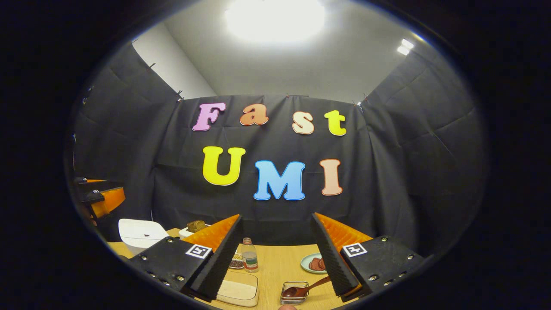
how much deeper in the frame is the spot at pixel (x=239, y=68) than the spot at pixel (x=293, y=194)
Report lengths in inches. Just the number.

41.7

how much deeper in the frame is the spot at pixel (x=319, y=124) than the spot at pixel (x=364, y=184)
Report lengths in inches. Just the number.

9.2

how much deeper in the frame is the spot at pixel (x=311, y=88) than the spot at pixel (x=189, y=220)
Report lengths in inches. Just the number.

56.0

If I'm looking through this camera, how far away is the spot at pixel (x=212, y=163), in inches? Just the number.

35.6

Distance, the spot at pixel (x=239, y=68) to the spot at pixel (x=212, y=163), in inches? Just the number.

83.2

